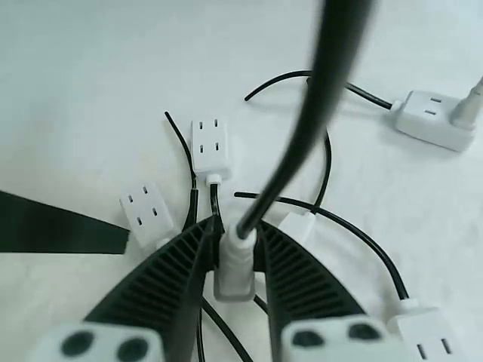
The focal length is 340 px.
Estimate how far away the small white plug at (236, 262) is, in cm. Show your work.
Actual size: about 1.3 cm
Endpoints: (219, 262), (253, 263)
Size in the image = sqrt((253 - 219)^2 + (263 - 262)^2) = 34 px
Distance = focal length * actual size / size in the image = 340 * 1.3 / 34 = 13.0 cm
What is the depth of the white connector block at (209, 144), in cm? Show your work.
Actual size: about 4.0 cm
Endpoints: (207, 122), (212, 174)
Size in the image = sqrt((212 - 207)^2 + (174 - 122)^2) = 52 px
Distance = focal length * actual size / size in the image = 340 * 4.0 / 52 = 26.2 cm
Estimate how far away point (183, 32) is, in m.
0.369
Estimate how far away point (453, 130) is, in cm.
22.6
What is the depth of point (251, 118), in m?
0.287
